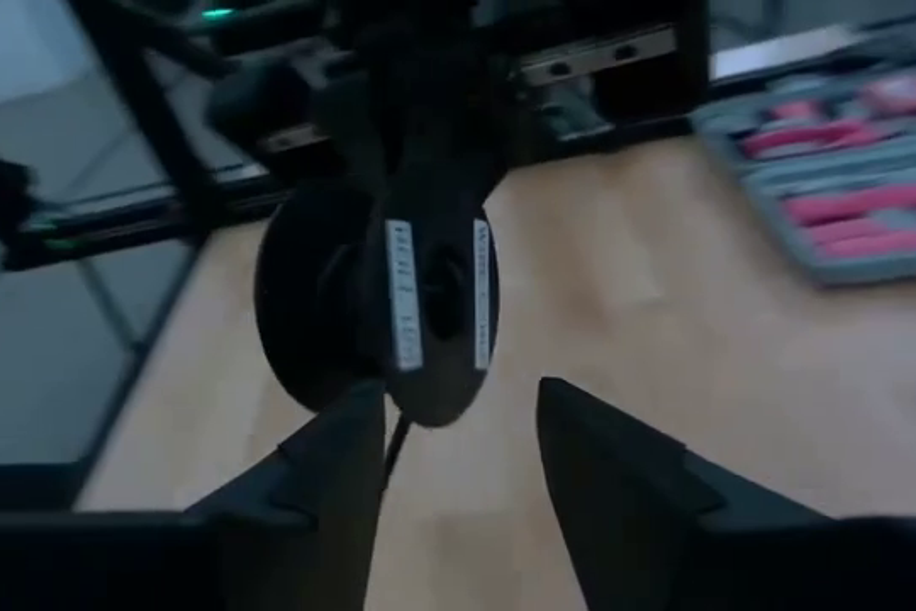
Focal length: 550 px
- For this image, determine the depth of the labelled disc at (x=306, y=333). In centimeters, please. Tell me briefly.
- 13.0 cm.
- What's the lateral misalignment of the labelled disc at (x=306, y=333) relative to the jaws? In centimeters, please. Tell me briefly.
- Approximately 3.5 cm left.
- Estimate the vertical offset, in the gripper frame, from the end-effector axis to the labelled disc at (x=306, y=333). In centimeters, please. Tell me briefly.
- 0.5 cm up in the tool frame.
